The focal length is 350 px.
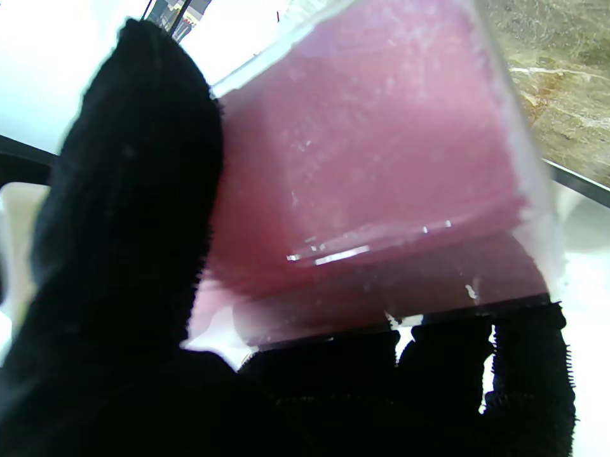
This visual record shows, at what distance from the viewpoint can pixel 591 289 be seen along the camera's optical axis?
429mm

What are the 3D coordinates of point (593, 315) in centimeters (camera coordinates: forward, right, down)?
(41.9, 37.2, 11.3)

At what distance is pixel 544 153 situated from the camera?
423mm

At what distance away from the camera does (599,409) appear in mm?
384

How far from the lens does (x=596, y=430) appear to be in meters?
0.379

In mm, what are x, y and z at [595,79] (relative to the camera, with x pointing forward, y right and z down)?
(224, 199, -102)

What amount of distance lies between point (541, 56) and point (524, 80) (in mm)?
51

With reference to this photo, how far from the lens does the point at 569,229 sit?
46.9 cm

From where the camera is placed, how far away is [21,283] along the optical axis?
110mm

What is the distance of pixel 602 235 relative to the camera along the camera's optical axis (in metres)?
0.437

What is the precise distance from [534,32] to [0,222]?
29.8cm

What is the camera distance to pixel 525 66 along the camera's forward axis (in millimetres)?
271

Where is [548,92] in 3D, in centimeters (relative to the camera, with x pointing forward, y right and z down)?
(28.3, 20.8, -11.6)

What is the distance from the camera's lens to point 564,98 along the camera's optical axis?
0.274 meters
